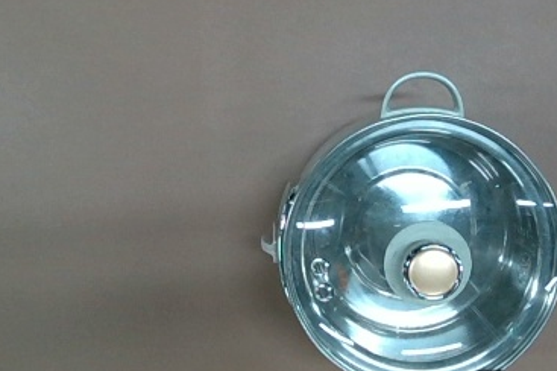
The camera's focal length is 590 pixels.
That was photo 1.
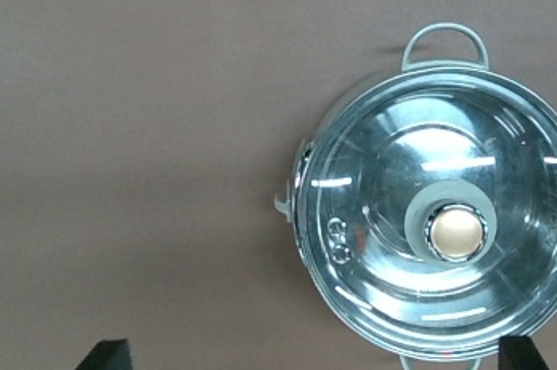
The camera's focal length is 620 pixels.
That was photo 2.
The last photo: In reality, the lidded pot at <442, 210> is 24.7 cm wide.
